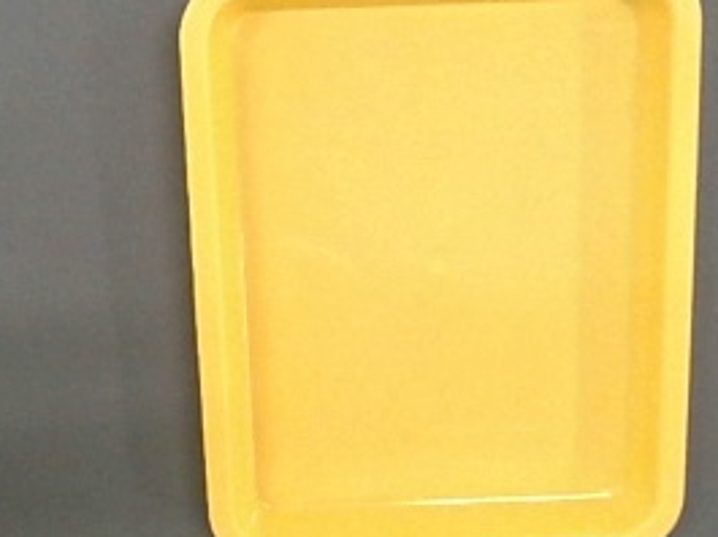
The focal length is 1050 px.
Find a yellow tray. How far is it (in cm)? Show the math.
Position in the image: (442, 256)
Opposite edges: (195, 271), (696, 254)
Size in pixels = sqrt((696 - 195)^2 + (271 - 254)^2) = 501 px
Physical size: about 26.6 cm
Depth = focal length * physical size / size in pixels = 1050 * 26.6 / 501 = 55.7 cm
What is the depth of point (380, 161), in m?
0.573
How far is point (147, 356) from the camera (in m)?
0.601
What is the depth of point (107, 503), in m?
0.619
